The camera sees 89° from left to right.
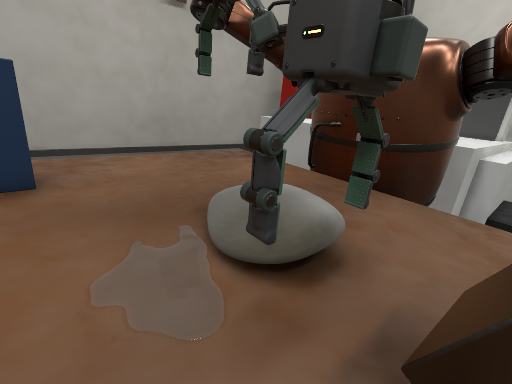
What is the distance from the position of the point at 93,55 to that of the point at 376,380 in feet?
14.412

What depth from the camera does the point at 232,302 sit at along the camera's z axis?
0.708 ft

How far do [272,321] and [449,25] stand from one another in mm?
5555

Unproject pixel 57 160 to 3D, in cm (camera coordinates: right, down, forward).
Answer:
(-42.5, -6.7, 56.0)

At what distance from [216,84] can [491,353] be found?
5.087 m

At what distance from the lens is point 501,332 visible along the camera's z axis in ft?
0.294

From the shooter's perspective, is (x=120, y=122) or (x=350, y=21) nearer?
(x=350, y=21)

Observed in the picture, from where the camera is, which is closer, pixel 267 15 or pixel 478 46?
pixel 267 15

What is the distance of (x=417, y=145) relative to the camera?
24.69 inches

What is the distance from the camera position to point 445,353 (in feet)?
0.342

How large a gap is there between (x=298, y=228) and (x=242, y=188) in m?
0.087

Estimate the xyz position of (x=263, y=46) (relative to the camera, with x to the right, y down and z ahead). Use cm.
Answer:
(0.7, -13.8, 24.8)

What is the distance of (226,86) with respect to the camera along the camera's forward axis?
484.9cm

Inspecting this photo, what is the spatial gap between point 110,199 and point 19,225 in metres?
0.110

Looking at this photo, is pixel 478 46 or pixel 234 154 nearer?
pixel 478 46

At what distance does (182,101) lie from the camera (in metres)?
4.398

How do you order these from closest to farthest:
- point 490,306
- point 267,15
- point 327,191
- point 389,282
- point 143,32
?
point 490,306, point 267,15, point 389,282, point 327,191, point 143,32

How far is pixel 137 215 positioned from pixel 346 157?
1.828 feet

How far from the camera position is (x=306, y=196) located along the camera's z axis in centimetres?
32.0

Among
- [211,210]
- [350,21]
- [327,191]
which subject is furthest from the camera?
[327,191]

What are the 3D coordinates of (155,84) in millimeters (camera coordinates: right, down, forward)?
(-1553, -1661, 4043)

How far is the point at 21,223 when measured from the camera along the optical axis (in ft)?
0.991

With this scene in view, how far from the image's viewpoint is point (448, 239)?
0.372m
